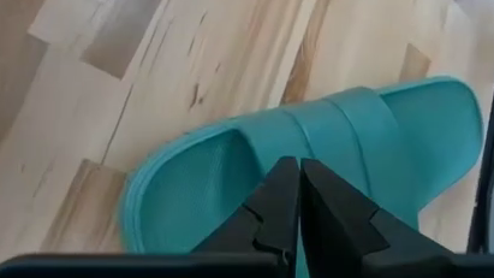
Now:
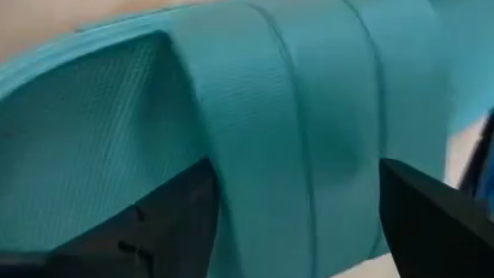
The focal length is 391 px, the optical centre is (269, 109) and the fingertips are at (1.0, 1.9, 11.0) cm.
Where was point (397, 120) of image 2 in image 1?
[378, 170]
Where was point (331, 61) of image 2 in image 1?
[331, 135]
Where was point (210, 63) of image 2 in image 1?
[263, 141]
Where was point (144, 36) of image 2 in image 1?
[225, 132]
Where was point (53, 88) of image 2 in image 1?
[184, 162]
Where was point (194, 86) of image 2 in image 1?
[255, 153]
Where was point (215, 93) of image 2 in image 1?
[267, 156]
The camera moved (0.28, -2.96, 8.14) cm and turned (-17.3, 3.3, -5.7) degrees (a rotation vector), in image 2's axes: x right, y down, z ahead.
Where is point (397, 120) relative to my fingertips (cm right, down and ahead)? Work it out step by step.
Match in image 1: (378, 170)
Lens distortion: small
With the camera's turn undone = (378, 170) rotated by (17.3, -3.3, 5.7) degrees = (353, 60)
Disparity in y = 60 - 120 = -60 px
Pixels from centre = 60 - 109 = -49 px
Depth = (focal length * move down - pixels from centre * move ahead) / disparity = (391 * (-2.96) - (-49) * 8.14) / (-60) = (-1157.36 - (-398.86)) / (-60) = -758.5 / (-60) = 12.6 cm
Right of the camera = (x - centre x) * depth / focal length = (397 - 269) * 12.6 / 391 = 4.1 cm
Down from the camera = (y - centre y) * depth / focal length = (120 - 109) * 12.6 / 391 = 0.4 cm
From the fingertips = (right, down, depth) - fingertips = (4.1, 0.4, 12.6) - (1.0, 1.9, 11.0) = (3.1, -1.5, 1.6) cm
Between the fingers? no
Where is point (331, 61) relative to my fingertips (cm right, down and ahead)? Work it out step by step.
Match in image 1: (331, 135)
Lens distortion: small
With the camera's turn undone = (331, 135) rotated by (17.3, -3.3, 5.7) degrees = (312, 21)
Disparity in y = 21 - 61 = -40 px
Pixels from centre = 21 - 109 = -88 px
Depth = (focal length * move down - pixels from centre * move ahead) / disparity = (391 * (-2.96) - (-88) * 8.14) / (-40) = (-1157.36 - (-716.32)) / (-40) = -441.04 / (-40) = 11.0 cm
Right of the camera = (x - centre x) * depth / focal length = (331 - 269) * 11.0 / 391 = 1.7 cm
Down from the camera = (y - centre y) * depth / focal length = (61 - 109) * 11.0 / 391 = -1.4 cm
From the fingertips = (right, down, depth) - fingertips = (1.7, -1.4, 11.0) - (1.0, 1.9, 11.0) = (0.7, -3.3, 0.0) cm
Between the fingers? no
